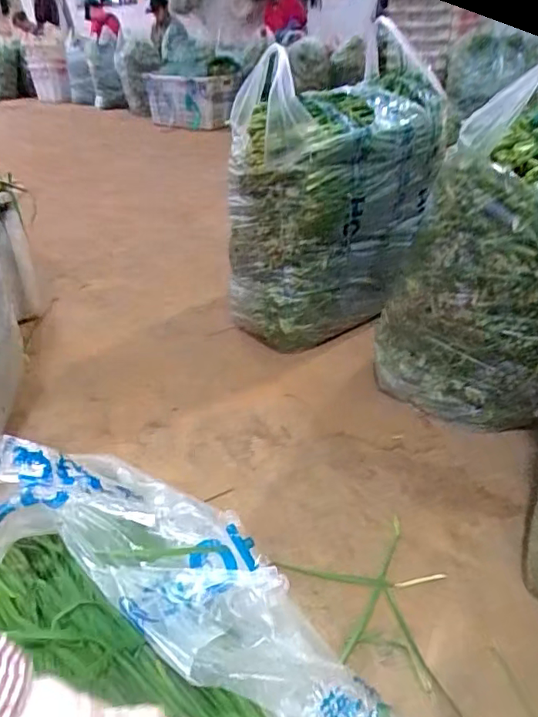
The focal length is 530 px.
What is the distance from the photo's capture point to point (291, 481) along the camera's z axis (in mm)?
963

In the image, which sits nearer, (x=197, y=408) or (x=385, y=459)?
(x=385, y=459)

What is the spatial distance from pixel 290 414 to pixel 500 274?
0.500 meters

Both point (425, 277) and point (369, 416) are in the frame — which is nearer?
point (425, 277)

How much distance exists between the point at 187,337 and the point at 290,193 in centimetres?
54.2

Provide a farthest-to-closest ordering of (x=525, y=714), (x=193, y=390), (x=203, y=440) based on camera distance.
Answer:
(x=193, y=390)
(x=203, y=440)
(x=525, y=714)

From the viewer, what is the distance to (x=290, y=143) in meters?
1.060

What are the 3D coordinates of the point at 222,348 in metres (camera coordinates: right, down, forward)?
(-0.124, -0.028, 1.411)

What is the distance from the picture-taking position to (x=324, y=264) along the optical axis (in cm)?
120.3

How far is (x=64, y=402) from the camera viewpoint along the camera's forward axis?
1230 millimetres

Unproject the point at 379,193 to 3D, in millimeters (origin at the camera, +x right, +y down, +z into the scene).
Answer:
(245, -367, 1177)

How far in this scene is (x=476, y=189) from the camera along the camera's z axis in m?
0.848

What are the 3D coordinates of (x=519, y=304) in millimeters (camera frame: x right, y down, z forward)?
(408, -89, 866)

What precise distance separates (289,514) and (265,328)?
0.544m

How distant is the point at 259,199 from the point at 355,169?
8.38 inches

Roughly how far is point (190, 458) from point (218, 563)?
0.552 metres

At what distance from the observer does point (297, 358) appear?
1.346 meters

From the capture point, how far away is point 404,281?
3.416ft

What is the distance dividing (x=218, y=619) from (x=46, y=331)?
128.5cm

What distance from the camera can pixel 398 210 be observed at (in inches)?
49.12

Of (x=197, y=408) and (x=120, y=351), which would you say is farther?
(x=120, y=351)

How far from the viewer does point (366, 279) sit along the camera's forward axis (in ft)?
4.382

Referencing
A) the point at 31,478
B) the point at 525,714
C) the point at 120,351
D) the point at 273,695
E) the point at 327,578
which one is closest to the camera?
the point at 273,695
